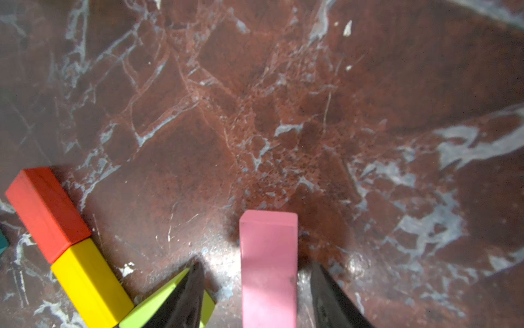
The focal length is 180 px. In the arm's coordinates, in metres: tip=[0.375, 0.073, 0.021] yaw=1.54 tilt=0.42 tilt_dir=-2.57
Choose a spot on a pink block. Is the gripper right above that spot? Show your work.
Pink block: pixel (268, 267)
Where the gripper would land: (257, 270)
Gap right in the picture ≈ 0.006 m
Gap up in the picture ≈ 0.003 m
Picture right, in the arm's axes = (cos(yaw), sin(yaw)) = (cos(1.54), sin(1.54)) = (0.031, 1.000)
Picture up, in the arm's axes = (-sin(yaw), cos(yaw)) = (-1.000, 0.031)
Move = gap right × picture right + gap up × picture up = 0.006 × (0.031, 1.000) + 0.003 × (-1.000, 0.031) = (-0.003, 0.006) m
Goal = tip + move = (0.375, 0.073) + (-0.003, 0.006) = (0.372, 0.079) m
Length of the move = √((-0.003)² + 0.006²) = 0.007 m
Lined up (within 0.02 m)? 0.007 < 0.02, so yes
